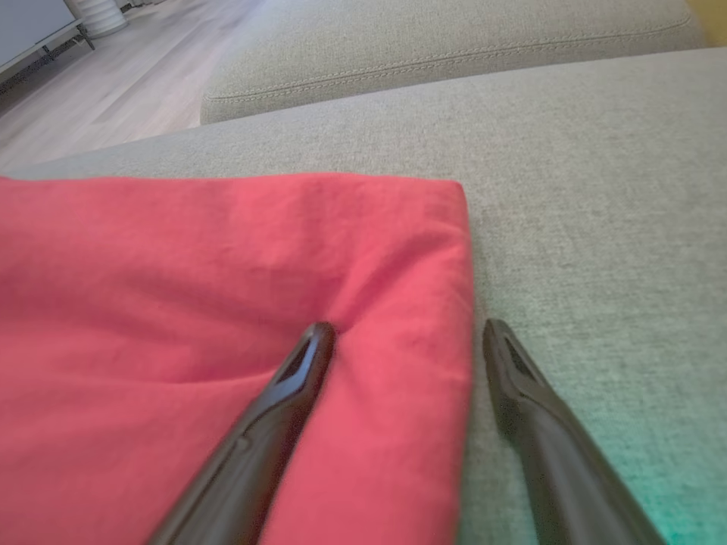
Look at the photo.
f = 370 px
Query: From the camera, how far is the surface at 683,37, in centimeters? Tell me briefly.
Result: 33.3 cm.
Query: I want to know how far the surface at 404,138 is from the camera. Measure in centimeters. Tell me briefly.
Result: Somewhere near 18.4 cm.
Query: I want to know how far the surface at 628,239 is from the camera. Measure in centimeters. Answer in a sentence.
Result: Its depth is about 10.9 cm.
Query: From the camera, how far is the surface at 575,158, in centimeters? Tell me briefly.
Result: Somewhere near 14.3 cm.
